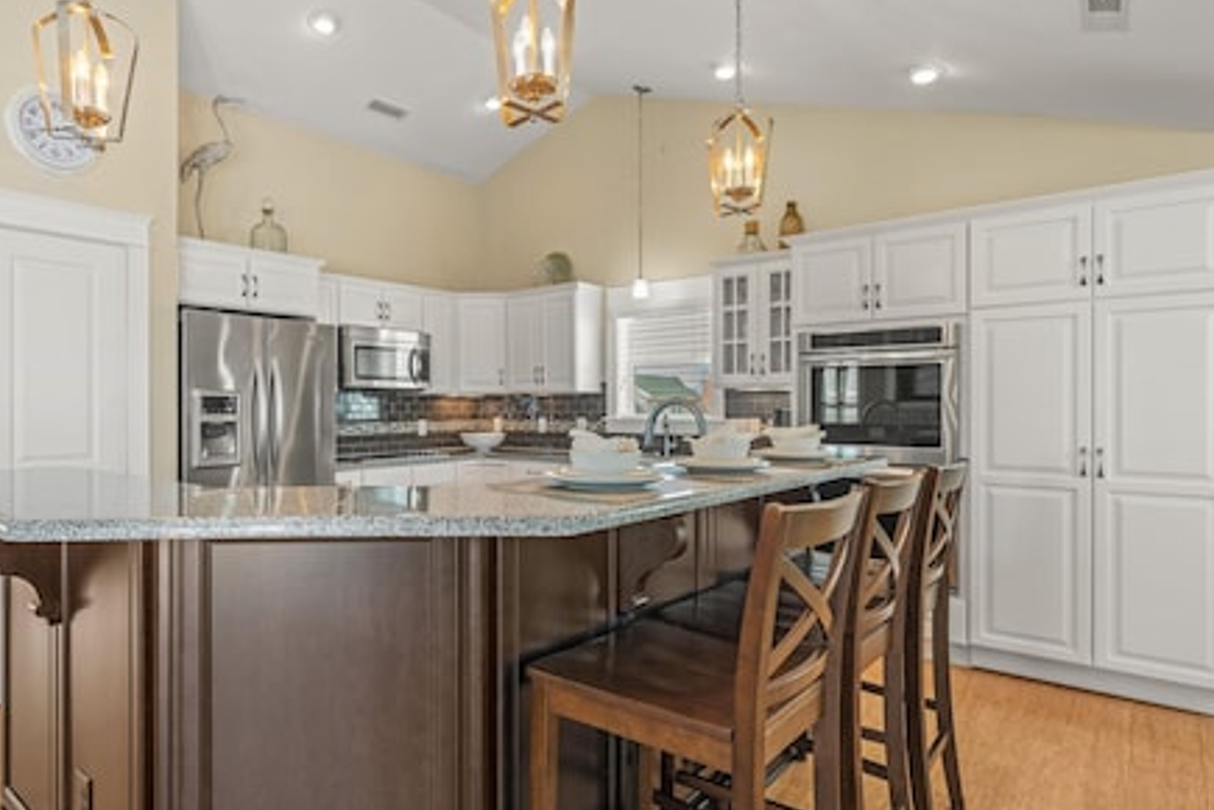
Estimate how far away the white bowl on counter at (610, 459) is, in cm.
199.1
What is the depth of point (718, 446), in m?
2.508
